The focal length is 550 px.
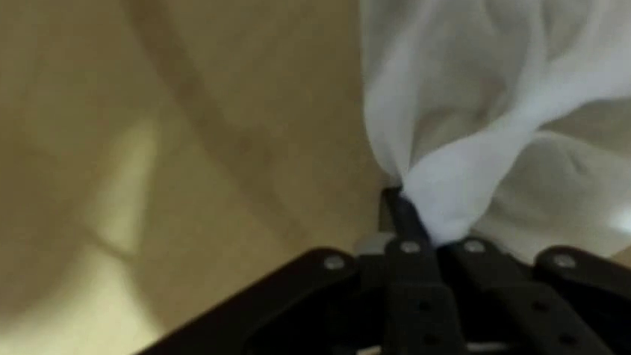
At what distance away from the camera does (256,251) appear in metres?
0.198

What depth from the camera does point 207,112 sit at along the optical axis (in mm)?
176

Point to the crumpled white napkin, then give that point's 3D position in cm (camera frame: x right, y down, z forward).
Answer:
(552, 75), at (5.9, -2.5, 13.7)

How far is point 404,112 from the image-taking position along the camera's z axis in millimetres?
158

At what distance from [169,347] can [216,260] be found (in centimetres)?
11.0

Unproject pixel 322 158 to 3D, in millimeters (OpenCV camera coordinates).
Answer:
(2, -6, 177)

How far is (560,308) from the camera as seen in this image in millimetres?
98

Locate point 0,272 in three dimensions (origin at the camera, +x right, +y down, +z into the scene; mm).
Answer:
(-128, 39, 223)

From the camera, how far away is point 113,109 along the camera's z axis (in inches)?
7.08

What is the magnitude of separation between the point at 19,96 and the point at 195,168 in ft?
0.206

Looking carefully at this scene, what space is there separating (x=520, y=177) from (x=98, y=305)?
0.170m

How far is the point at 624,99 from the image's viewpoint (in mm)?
145

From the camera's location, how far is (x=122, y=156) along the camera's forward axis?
18.8cm

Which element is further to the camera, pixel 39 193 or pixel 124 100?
pixel 39 193

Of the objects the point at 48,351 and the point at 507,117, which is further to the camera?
the point at 48,351

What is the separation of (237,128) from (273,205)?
30 millimetres

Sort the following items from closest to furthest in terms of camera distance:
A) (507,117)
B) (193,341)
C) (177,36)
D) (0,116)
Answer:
(193,341), (507,117), (177,36), (0,116)

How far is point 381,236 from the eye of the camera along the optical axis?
5.86 inches
